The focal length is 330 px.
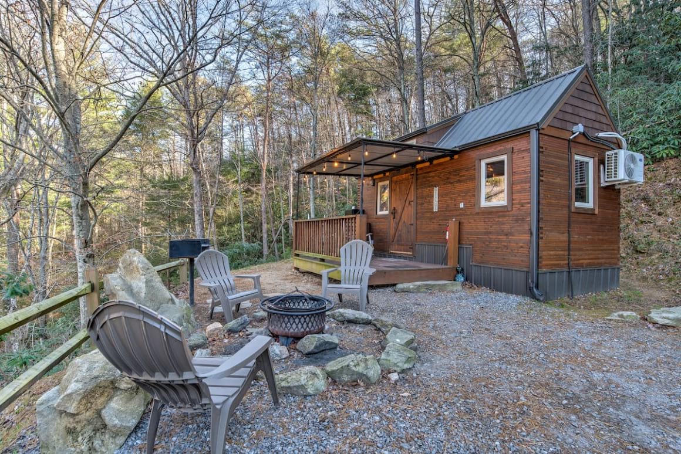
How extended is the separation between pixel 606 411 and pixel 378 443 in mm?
1574

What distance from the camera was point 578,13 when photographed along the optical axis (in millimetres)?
13641

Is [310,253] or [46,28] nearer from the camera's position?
[46,28]

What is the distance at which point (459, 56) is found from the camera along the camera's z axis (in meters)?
11.9

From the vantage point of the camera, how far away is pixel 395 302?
511 cm

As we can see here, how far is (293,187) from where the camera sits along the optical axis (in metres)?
16.4

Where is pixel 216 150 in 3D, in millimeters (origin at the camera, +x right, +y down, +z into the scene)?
(-5327, -3302, 14266)

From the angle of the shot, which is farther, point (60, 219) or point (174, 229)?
point (174, 229)

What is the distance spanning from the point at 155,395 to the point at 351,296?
4.16 metres

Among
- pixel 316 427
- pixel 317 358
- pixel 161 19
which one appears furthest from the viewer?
pixel 161 19

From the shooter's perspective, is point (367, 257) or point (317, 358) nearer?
point (317, 358)

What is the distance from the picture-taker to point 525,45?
14477mm

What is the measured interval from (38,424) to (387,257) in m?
7.56

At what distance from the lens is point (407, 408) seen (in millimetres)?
2162

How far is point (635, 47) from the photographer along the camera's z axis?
10117mm

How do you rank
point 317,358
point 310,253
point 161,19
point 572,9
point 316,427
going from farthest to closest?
1. point 572,9
2. point 310,253
3. point 161,19
4. point 317,358
5. point 316,427

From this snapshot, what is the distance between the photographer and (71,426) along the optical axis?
1.80 metres

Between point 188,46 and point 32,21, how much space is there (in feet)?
6.48

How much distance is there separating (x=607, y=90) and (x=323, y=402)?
13014mm

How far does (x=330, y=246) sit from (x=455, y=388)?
4827 mm

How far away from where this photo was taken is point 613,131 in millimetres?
6707

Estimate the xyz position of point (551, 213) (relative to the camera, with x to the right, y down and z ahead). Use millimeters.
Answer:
(3567, -223, 5594)

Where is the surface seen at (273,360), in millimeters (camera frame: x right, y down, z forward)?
(-566, 1124, 2785)
